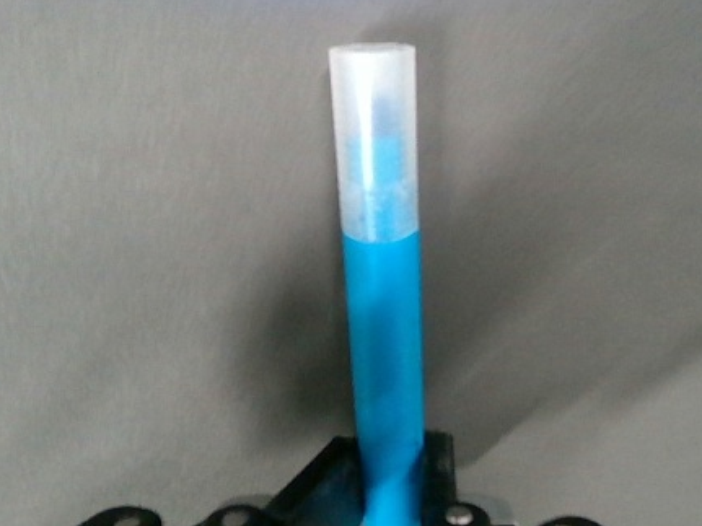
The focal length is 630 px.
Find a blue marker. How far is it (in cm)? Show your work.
Pixel: (385, 336)
Edge pixels: (347, 321), (422, 317)
Span in pixels = sqrt((422 - 347)^2 + (321 - 317)^2) = 75 px
Actual span ≈ 1.5 cm
Depth = focal length * actual span / span in pixels = 630 * 1.5 / 75 = 12.6 cm
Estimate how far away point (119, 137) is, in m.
0.120
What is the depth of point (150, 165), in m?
0.123
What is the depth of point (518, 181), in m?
0.137
